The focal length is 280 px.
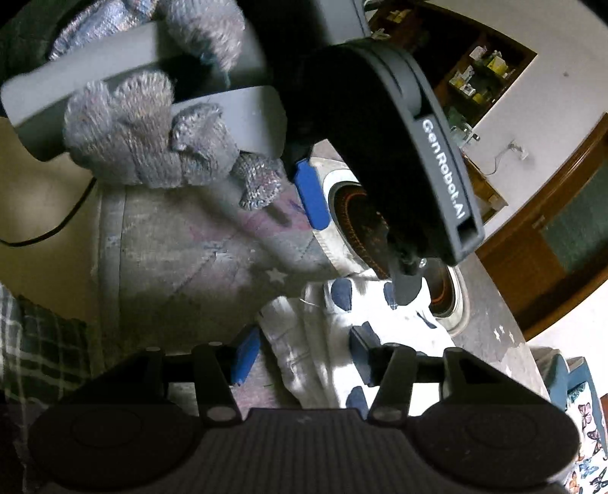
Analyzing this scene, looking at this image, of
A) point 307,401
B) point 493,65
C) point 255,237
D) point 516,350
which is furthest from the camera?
point 493,65

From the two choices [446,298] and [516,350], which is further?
[516,350]

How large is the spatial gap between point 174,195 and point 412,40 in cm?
366.8

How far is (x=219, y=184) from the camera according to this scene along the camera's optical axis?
24.6cm

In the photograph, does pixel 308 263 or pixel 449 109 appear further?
pixel 449 109

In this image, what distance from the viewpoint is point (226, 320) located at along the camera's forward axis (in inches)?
6.76

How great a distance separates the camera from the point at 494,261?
200.5 centimetres

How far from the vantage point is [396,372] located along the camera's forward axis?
0.248ft

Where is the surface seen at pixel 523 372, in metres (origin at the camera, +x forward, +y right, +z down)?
(0.384, 0.421, 0.206)

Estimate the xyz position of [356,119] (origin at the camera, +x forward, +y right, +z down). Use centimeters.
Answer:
(9.2, 2.0, -5.3)

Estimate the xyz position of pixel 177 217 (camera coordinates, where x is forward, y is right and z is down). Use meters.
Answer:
(0.198, -0.095, -0.036)

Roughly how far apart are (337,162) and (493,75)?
2.67 metres

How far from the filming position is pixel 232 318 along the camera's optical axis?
0.17 m

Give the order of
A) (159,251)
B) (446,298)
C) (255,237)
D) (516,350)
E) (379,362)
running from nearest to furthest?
1. (379,362)
2. (159,251)
3. (255,237)
4. (446,298)
5. (516,350)

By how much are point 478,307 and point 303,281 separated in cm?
35.7

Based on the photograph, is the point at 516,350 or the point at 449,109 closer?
the point at 516,350

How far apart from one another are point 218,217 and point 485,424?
0.22 metres

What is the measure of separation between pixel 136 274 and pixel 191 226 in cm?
6.1

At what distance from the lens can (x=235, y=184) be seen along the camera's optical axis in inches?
10.17

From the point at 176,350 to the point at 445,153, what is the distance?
159 mm

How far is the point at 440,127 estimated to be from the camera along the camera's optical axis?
78 mm

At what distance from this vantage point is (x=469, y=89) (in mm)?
1995

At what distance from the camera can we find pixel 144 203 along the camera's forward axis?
0.19 meters
